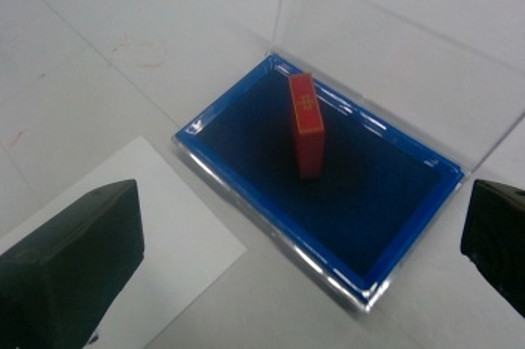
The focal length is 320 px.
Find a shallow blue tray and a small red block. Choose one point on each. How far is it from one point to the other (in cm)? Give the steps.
Shallow blue tray: at (394, 253), depth ~ 14.5 cm
Small red block: at (307, 125), depth ~ 12.8 cm
Offset across the image ~ 6.9 cm
Depth offset = 14.5 - 12.8 = 1.7 cm
Total distance = sqrt(offset across the image**2 + depth offset**2) = sqrt(6.9**2 + 1.7**2) = 7.1 cm
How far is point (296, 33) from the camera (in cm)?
23.8
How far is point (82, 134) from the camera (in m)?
0.214
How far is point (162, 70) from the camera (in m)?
0.234
